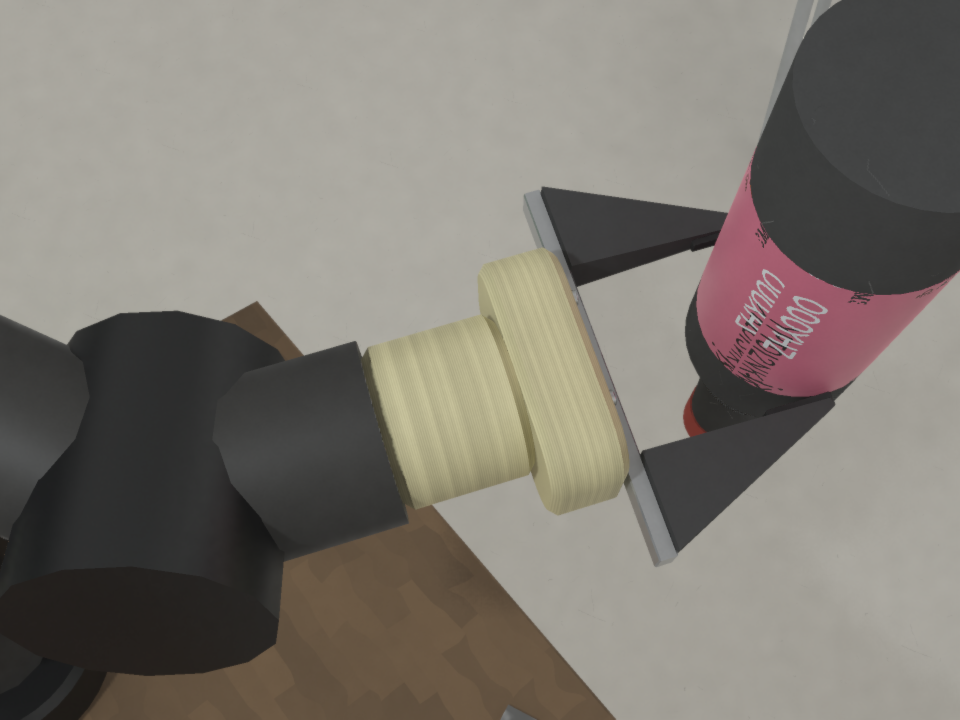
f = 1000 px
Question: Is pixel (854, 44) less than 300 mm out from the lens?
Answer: Yes.

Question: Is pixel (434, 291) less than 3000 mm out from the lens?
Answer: Yes.

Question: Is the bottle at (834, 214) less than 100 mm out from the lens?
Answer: No.

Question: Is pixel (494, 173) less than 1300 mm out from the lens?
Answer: No.

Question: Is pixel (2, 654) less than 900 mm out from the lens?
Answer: Yes.

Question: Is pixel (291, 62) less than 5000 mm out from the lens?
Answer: Yes.

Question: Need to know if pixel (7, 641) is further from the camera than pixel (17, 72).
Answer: No.

